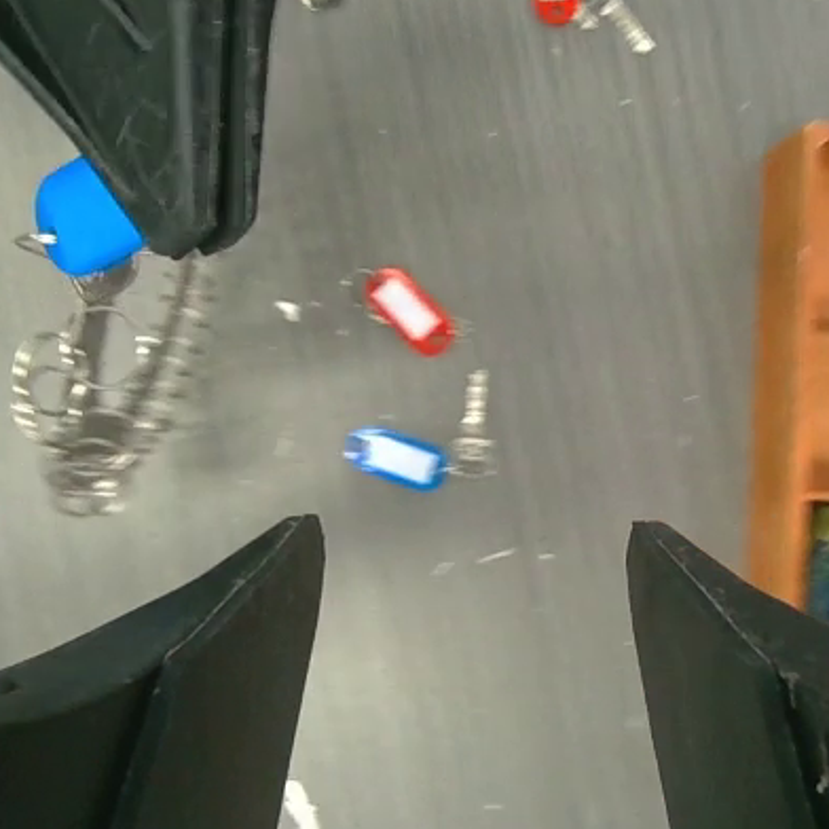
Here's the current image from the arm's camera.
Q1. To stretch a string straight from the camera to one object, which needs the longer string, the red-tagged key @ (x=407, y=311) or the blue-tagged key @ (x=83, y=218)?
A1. the red-tagged key

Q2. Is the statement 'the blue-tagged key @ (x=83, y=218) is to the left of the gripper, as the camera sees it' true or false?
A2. true

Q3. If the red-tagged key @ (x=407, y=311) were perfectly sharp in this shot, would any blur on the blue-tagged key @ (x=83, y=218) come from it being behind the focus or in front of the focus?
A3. in front of the focus

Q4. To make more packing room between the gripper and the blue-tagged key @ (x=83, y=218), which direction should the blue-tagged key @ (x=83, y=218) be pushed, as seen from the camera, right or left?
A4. left

